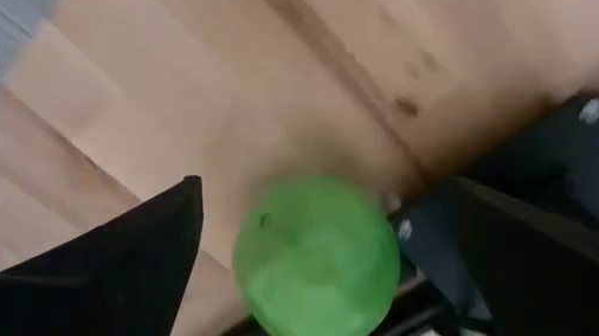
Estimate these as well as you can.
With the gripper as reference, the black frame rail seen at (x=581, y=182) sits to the right.
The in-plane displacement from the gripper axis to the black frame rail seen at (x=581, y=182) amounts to 5.4 in right and 1.6 in down.
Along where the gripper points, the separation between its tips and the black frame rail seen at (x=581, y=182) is 3.1 in.
